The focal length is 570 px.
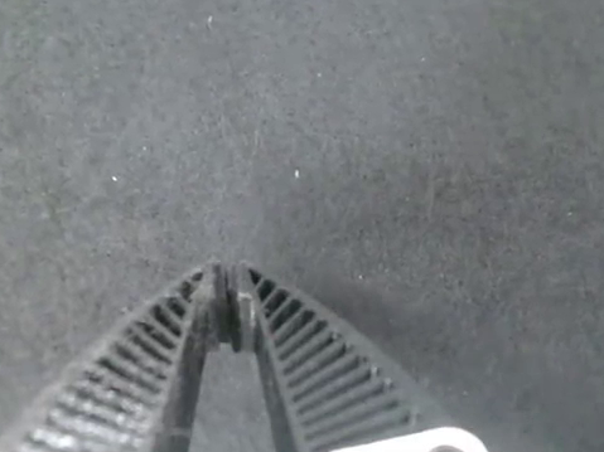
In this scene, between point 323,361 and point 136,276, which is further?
point 136,276

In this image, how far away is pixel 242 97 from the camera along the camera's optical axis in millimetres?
153

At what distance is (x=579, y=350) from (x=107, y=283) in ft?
0.400

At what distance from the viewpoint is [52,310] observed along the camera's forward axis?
5.90 inches

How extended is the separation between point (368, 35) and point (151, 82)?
60 mm

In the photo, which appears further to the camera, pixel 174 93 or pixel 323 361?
pixel 174 93

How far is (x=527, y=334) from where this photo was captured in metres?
0.150

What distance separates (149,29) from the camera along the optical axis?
0.154 meters

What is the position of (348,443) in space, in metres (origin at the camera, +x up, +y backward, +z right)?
(-0.031, -0.083, 0.007)

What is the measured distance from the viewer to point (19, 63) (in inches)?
6.05

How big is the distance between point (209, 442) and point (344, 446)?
0.246ft

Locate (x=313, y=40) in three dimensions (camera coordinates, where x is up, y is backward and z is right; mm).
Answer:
(50, -154, 3)

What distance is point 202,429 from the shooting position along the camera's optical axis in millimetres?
148

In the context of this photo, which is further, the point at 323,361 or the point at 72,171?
the point at 72,171

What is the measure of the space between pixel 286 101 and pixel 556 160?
0.072 m

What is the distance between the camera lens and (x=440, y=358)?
0.149 meters

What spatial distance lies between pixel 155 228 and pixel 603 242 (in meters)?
0.116

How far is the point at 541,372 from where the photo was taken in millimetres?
149

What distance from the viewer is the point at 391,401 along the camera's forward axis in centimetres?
9.0

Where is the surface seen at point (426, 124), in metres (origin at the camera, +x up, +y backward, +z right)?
(0.027, -0.153, 0.033)

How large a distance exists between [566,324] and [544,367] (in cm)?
1.2
